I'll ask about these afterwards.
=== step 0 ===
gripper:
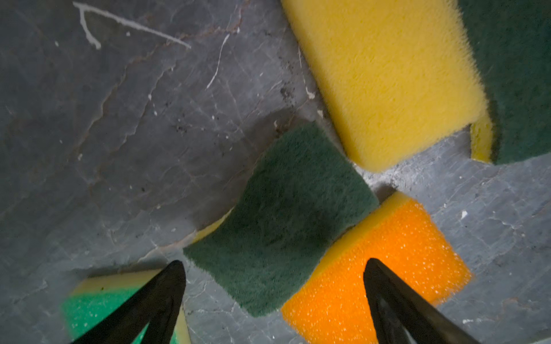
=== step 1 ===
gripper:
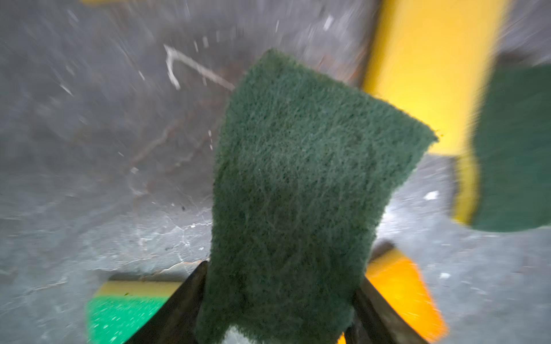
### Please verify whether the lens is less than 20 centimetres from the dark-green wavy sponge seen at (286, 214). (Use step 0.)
yes

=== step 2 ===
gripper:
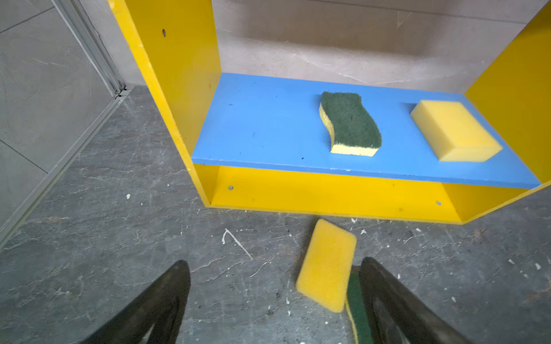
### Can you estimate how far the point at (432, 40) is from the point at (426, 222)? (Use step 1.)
around 13.0 centimetres

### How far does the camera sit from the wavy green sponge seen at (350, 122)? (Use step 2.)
around 28.5 centimetres

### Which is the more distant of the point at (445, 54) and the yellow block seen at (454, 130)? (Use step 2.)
the point at (445, 54)

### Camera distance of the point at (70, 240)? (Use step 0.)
around 14.1 centimetres

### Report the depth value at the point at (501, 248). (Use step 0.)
around 14.7 centimetres

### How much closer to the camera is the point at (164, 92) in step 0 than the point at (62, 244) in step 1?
2.8 centimetres

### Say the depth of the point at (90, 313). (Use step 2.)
around 27.0 centimetres

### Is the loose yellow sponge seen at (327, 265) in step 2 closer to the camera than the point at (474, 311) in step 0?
no

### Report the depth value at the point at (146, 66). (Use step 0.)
around 12.0 centimetres

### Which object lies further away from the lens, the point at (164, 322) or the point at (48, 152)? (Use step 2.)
the point at (48, 152)

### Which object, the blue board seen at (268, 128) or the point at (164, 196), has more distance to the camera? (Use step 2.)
the point at (164, 196)

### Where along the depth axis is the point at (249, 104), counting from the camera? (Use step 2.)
around 32.5 centimetres

